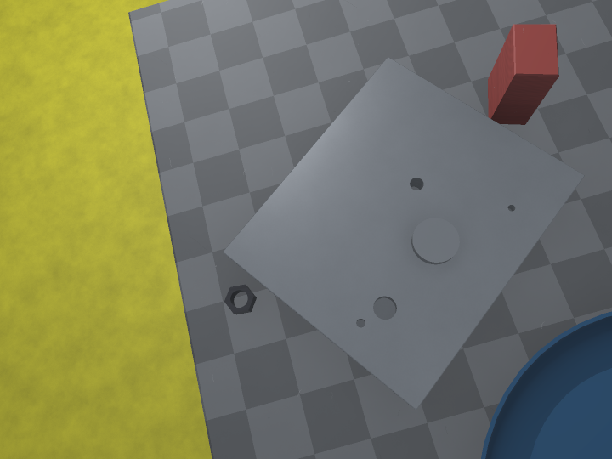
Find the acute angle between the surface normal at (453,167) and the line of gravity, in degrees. 0
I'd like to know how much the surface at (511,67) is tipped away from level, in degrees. 88
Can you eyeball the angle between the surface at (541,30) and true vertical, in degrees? 90
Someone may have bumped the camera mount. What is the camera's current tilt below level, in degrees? 73
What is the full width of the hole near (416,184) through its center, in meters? 0.01
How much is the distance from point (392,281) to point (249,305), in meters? 0.10
